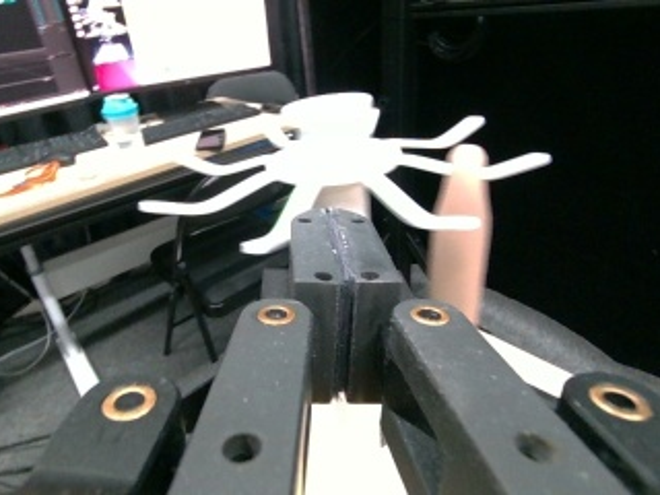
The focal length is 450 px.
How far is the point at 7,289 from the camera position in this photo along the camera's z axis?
1.652 m

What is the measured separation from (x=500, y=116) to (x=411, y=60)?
1.045ft

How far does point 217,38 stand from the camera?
61.62 inches

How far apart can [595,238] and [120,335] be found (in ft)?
5.410

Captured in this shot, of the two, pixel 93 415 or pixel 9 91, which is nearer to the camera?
pixel 93 415

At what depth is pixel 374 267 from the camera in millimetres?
91

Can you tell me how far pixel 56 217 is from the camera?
0.863 metres

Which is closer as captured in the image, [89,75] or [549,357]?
[89,75]

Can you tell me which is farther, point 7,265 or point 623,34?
point 7,265

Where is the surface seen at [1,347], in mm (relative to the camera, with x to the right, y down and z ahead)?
(-1293, 394, 1656)

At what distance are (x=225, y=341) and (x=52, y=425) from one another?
611 millimetres

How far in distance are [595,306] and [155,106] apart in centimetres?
157.2

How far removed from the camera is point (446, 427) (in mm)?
59

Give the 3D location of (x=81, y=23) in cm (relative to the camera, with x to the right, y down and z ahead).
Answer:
(-73.6, -66.3, 126.6)

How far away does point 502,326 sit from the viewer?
1.634 m

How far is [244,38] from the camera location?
1635 millimetres

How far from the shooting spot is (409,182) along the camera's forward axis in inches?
62.27
